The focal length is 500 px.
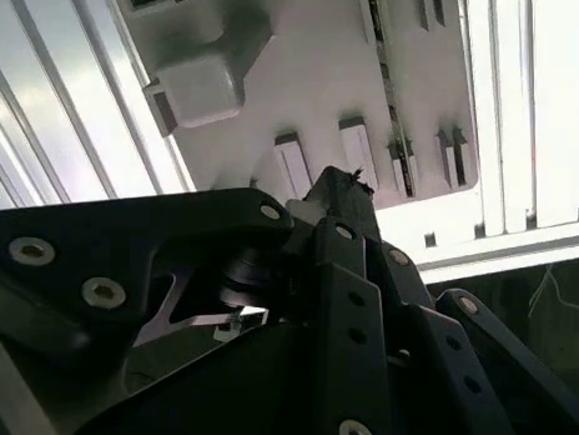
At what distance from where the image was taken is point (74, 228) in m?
0.08

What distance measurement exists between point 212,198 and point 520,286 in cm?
146.3

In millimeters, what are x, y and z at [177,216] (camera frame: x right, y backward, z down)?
(-22, -97, 0)

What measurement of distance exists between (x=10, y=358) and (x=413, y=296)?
7.9cm

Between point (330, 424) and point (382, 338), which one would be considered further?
point (382, 338)

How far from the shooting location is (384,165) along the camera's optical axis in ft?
1.17

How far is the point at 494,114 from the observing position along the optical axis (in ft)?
1.12

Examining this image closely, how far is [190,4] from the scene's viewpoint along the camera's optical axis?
1.031 feet

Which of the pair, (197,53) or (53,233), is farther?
(197,53)

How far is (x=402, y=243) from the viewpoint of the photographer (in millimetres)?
401

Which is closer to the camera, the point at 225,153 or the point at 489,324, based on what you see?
the point at 489,324

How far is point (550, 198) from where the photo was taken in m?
0.37

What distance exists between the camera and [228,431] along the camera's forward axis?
2.57 inches

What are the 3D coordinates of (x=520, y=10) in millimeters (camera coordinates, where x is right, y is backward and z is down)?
(147, -308, -131)

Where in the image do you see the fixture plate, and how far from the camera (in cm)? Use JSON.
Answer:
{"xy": [310, 40], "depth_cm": 31.9}

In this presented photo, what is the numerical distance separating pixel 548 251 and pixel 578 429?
342mm

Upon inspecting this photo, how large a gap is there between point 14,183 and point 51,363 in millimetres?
378

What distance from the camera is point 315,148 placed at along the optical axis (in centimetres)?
35.5

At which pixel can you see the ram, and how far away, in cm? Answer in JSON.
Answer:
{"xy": [392, 104], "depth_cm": 33.5}
